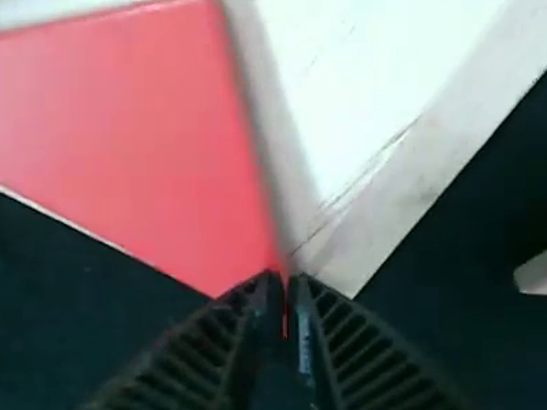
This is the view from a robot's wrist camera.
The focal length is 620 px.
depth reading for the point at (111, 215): 5.2 inches
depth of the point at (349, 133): 4.6 inches
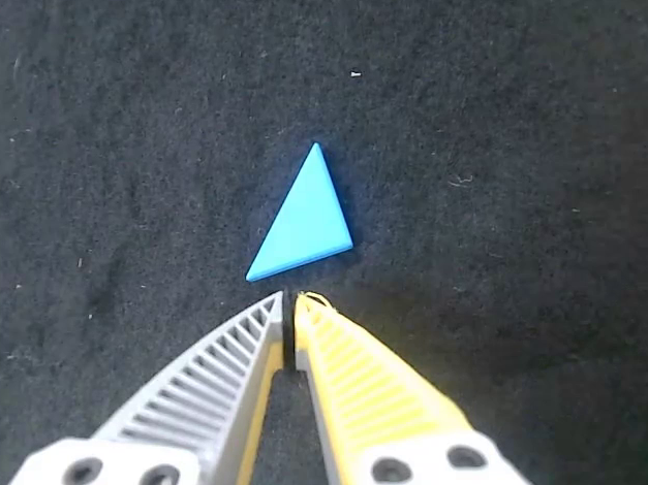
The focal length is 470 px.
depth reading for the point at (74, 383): 6.0 inches
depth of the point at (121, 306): 6.0 inches
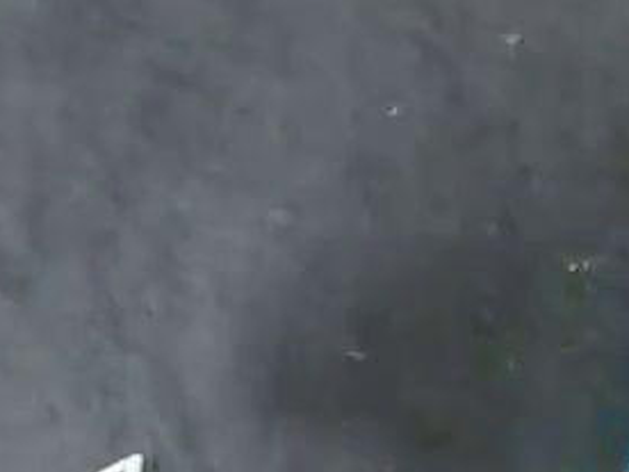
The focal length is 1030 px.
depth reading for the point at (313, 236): 5.2 inches
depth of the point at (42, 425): 5.4 inches
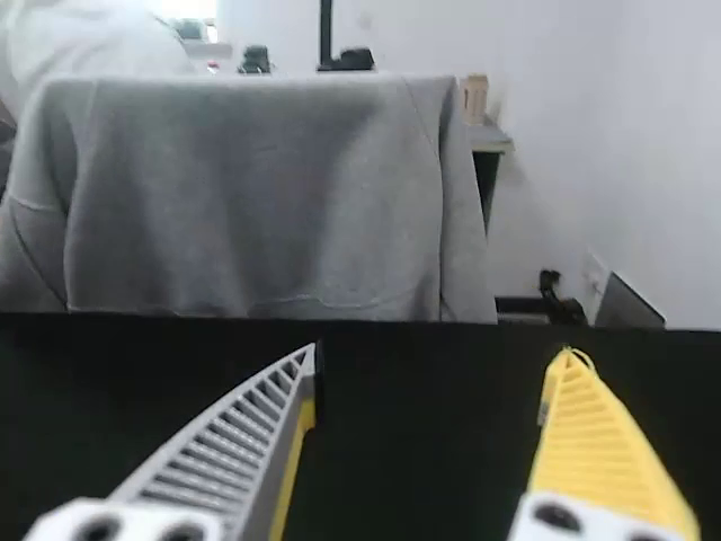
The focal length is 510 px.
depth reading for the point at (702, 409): 16.4 inches
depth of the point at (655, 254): 61.4 inches
